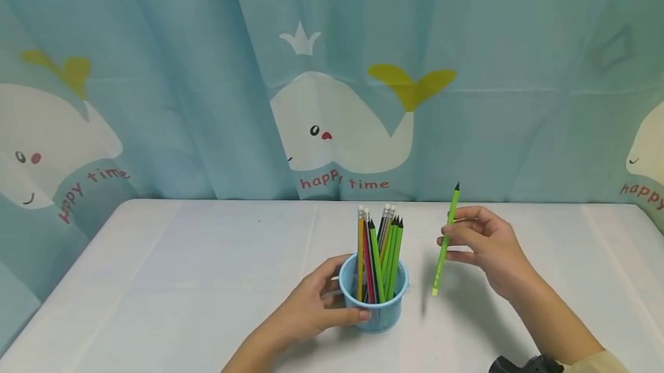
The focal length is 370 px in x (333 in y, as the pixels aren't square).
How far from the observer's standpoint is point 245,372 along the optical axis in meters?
0.421

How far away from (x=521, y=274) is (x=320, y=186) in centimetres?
39.2

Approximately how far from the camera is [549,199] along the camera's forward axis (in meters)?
0.670

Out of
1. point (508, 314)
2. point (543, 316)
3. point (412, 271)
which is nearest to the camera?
point (543, 316)

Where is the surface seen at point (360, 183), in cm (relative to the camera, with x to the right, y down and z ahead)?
(5.3, -0.6, 67.4)

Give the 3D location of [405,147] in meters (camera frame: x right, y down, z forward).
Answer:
(0.118, -0.070, 0.590)

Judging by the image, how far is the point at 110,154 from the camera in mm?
688

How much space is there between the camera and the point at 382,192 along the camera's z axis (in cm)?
69.2

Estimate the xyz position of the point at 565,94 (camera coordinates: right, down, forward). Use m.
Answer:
(0.317, -0.138, 0.464)

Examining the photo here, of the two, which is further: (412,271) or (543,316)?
(412,271)

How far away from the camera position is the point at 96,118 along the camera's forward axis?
63.1 cm

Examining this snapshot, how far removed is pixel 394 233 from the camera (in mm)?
492

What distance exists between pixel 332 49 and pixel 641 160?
544mm

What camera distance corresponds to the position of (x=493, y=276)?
1.423 feet

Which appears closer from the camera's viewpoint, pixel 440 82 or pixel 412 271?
pixel 440 82

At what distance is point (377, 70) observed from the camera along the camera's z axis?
0.484m

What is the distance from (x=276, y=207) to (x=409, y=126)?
308mm

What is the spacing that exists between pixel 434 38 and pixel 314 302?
38.6 centimetres

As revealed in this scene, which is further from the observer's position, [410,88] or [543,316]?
[410,88]

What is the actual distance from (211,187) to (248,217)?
3.80 inches

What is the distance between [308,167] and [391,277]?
0.845 ft

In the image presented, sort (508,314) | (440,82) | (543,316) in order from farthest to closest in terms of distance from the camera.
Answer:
(508,314)
(440,82)
(543,316)

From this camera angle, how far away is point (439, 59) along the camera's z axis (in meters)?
0.450
